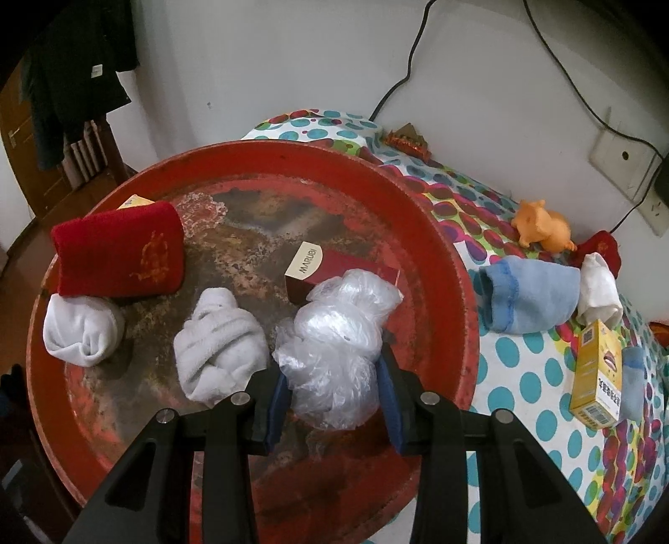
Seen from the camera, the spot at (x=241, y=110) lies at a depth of four hundred thirty-nine millimetres.
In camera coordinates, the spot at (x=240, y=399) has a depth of seventy-seven millimetres.
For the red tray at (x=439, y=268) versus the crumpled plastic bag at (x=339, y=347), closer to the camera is the crumpled plastic bag.
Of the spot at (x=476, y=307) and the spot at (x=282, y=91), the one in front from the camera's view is the spot at (x=476, y=307).
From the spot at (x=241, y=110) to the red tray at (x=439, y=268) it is five hundred thirty-three millimetres.
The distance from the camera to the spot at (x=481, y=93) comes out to two hundred five millimetres.
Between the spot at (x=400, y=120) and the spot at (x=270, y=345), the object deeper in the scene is the spot at (x=400, y=120).
